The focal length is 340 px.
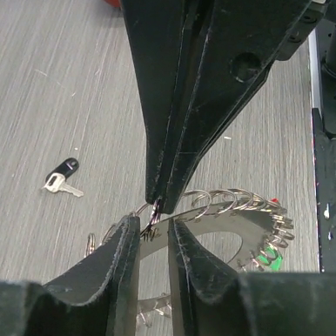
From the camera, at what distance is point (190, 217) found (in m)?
0.171

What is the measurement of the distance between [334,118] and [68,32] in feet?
1.393

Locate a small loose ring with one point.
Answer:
(91,243)

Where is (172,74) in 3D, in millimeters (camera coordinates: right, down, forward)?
(1, -29, 109)

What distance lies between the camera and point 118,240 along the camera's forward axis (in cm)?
11.2

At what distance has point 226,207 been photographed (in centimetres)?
17.9

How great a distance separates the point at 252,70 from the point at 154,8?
0.032 m

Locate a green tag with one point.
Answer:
[271, 260]

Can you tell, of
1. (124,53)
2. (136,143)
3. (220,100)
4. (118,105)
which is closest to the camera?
(220,100)

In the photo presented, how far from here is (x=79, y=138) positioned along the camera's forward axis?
452mm

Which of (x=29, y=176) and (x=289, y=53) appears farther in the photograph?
(x=29, y=176)

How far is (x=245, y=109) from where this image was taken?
0.428 meters

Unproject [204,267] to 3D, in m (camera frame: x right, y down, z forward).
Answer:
(0.010, 0.026, 0.088)

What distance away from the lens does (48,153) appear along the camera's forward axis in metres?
0.450

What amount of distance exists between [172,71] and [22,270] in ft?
1.146

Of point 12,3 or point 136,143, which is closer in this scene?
point 136,143

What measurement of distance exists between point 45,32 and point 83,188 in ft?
1.035

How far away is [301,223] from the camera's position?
1.143 ft

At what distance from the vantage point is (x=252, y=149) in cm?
40.0

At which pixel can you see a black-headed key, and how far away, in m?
[62, 176], 0.426 m
